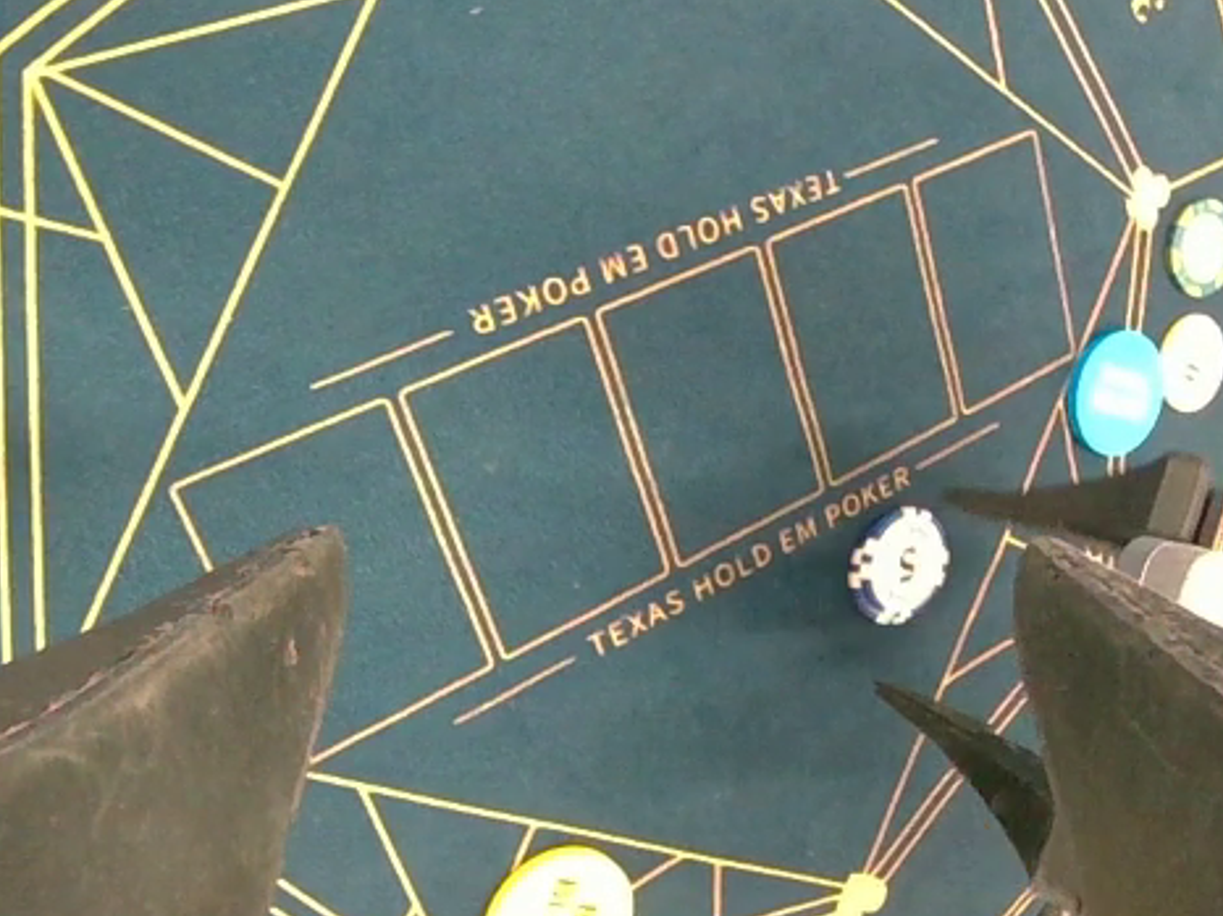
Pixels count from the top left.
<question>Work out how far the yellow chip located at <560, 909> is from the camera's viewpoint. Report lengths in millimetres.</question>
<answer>360 millimetres</answer>
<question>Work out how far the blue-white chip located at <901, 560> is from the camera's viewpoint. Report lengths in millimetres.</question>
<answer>409 millimetres</answer>
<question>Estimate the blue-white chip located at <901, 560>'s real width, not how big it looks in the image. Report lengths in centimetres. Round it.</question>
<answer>4 centimetres</answer>
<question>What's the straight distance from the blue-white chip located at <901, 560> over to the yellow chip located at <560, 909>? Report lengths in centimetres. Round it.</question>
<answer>17 centimetres</answer>
